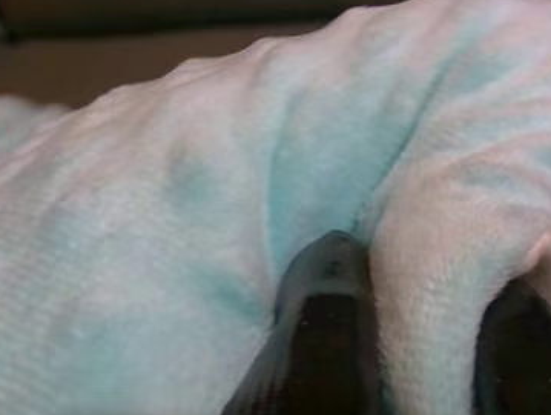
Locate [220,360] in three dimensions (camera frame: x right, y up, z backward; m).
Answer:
(-0.007, -0.021, -0.085)

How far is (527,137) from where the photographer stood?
0.308 feet

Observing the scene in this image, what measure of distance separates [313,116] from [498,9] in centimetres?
4.5

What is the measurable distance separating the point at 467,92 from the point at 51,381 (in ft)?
0.253

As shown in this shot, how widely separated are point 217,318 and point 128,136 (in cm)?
4.3

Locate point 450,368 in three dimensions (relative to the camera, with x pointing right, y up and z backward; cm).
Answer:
(1.8, -1.7, -6.3)

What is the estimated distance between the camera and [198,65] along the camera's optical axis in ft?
0.464

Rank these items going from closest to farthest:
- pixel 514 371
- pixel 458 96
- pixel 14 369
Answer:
pixel 514 371
pixel 14 369
pixel 458 96

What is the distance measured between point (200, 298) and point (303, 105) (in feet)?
0.142

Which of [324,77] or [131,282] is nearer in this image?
[131,282]

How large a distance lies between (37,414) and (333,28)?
95 millimetres

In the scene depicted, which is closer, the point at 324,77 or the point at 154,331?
the point at 154,331

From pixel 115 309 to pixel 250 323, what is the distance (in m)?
0.018

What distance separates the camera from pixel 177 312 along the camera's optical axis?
0.088 m

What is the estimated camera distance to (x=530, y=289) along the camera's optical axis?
0.071 meters

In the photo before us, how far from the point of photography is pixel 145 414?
0.257ft

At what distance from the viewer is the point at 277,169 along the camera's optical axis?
109 millimetres

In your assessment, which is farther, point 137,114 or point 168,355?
point 137,114

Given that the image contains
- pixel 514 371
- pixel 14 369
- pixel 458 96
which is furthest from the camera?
pixel 458 96

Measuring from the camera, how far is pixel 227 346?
0.283 feet

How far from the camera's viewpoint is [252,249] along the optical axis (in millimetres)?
99

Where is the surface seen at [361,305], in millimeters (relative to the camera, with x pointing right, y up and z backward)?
(10, -11, -70)

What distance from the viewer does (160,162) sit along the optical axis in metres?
0.107
